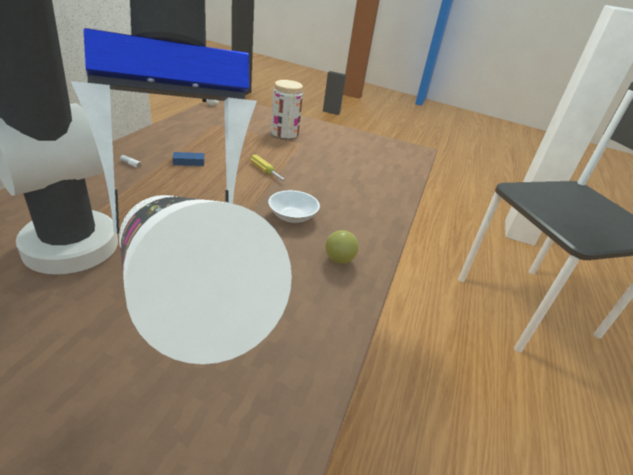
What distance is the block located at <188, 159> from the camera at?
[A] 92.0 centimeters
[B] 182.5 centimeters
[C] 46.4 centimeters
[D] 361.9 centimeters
[A]
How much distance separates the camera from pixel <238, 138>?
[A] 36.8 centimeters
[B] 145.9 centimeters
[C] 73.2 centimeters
[A]
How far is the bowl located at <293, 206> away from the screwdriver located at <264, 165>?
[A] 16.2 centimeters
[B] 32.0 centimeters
[A]
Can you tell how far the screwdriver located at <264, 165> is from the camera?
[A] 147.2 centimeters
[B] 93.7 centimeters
[B]
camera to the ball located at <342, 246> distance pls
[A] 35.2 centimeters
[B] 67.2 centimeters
[B]
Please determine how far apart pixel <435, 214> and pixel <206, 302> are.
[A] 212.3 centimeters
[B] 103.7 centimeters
[A]
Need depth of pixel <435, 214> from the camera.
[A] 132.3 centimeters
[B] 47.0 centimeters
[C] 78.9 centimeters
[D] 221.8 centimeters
[D]
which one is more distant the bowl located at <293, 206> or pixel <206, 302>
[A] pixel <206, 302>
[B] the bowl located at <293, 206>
[B]
